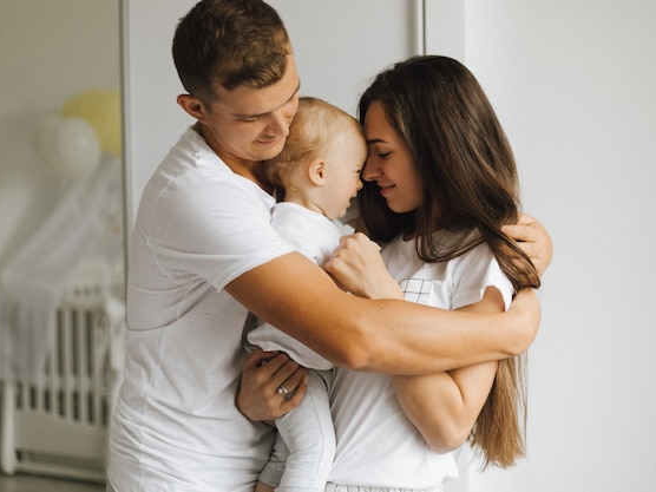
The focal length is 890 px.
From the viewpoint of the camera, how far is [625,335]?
2.40 m

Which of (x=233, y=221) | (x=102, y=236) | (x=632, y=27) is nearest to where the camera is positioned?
(x=233, y=221)

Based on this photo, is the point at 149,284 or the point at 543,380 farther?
the point at 543,380

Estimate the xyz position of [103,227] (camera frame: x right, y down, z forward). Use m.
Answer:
(-0.69, -0.06, 2.77)

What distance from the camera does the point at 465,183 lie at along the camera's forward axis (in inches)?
68.5

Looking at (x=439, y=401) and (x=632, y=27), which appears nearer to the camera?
(x=439, y=401)

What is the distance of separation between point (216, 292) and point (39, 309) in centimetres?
134

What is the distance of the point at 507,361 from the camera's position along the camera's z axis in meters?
1.80

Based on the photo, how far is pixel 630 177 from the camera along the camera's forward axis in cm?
237

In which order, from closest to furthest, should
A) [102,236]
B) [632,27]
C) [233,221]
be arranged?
[233,221]
[632,27]
[102,236]

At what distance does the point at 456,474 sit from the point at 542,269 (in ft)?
1.47

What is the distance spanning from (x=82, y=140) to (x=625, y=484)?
1.88 m

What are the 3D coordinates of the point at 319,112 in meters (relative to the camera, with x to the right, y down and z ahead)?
(-0.02, -0.26, 1.73)

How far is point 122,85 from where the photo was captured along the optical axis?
9.03 feet

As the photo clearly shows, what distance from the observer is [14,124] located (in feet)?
9.35

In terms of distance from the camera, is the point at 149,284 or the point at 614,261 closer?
the point at 149,284

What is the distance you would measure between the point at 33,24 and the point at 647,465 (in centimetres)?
224

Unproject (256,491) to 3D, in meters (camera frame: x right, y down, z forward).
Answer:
(-0.14, 0.48, 1.75)

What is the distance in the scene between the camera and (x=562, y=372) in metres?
2.45

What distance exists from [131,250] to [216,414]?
14.0 inches

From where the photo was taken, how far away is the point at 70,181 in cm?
278

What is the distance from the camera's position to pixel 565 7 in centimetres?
240

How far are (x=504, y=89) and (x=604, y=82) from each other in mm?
263
